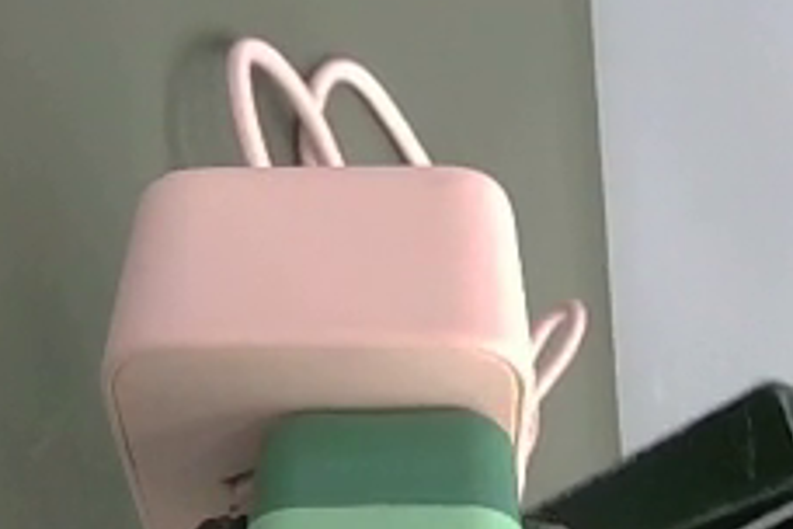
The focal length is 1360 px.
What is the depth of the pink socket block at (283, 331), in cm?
14.6
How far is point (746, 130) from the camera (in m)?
0.743
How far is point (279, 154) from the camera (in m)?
0.445
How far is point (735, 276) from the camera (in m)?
0.755
